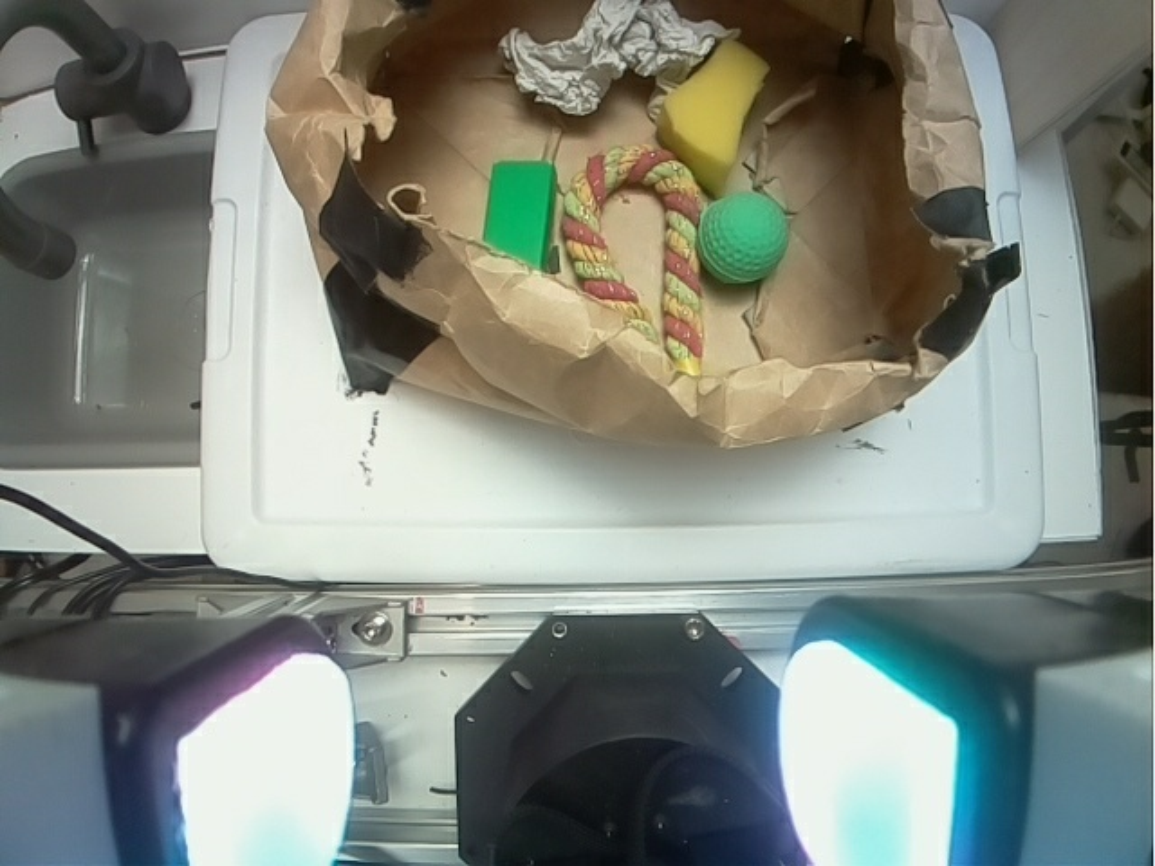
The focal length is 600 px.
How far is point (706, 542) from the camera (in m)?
0.27
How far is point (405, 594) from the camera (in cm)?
28.2
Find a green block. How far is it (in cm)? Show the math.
Position in the image: (520, 210)
Endpoints: (488, 209), (553, 216)
Size in pixels = sqrt((553 - 488)^2 + (216 - 209)^2) = 65 px
True size ≈ 3.0 cm
Distance = focal length * true size / size in pixels = 600 * 3.0 / 65 = 27.7 cm
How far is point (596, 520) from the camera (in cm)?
27.8
